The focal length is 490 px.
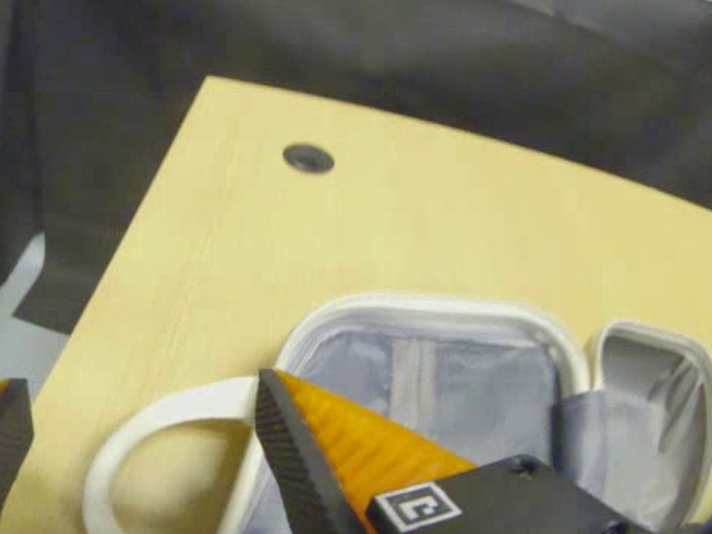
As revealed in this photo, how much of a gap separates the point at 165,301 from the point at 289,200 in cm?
18.7

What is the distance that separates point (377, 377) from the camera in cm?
33.0

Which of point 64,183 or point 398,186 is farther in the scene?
point 64,183

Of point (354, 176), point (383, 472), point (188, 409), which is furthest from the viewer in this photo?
point (354, 176)

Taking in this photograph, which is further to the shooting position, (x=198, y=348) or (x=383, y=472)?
(x=198, y=348)

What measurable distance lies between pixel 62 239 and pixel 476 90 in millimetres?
1010

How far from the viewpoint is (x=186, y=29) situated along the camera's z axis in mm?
751

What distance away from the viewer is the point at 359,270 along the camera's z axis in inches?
17.84

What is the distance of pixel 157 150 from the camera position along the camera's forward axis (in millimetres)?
951

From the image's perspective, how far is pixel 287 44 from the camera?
77.3cm

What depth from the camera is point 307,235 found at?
0.466 meters

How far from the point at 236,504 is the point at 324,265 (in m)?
0.265

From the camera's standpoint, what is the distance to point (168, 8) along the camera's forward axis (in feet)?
2.354

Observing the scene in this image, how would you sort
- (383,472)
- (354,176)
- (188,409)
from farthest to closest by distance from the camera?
1. (354,176)
2. (188,409)
3. (383,472)

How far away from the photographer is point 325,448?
0.113 m

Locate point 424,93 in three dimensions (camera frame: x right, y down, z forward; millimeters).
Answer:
(143, -337, 828)

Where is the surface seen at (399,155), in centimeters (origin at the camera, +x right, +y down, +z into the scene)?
(6.1, -15.5, 60.9)

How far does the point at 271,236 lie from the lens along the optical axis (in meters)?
0.452

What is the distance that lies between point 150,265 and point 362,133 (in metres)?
0.357

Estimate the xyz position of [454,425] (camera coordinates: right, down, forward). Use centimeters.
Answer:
(7.9, 12.3, 32.3)

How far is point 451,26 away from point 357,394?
2.296ft
